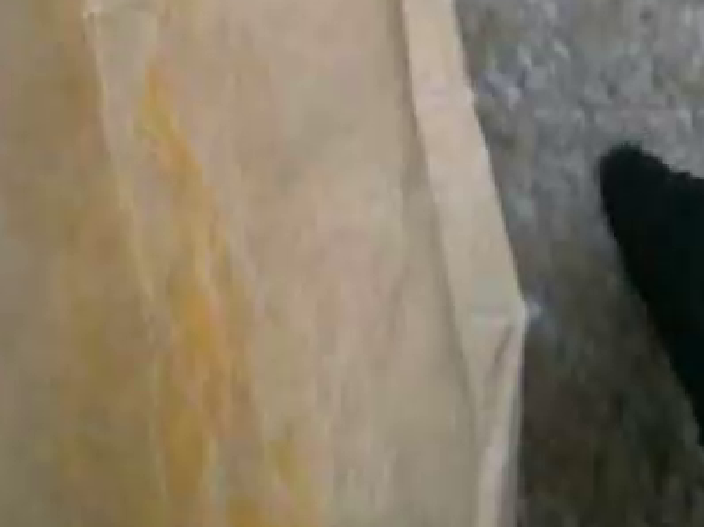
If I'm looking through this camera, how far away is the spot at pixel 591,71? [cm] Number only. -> 13.1
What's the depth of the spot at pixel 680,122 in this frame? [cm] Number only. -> 12.9
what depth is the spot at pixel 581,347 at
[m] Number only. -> 0.128
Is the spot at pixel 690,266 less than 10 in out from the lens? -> Yep
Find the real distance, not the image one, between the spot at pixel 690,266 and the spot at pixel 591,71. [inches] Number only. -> 1.1
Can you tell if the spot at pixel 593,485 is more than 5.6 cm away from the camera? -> Yep
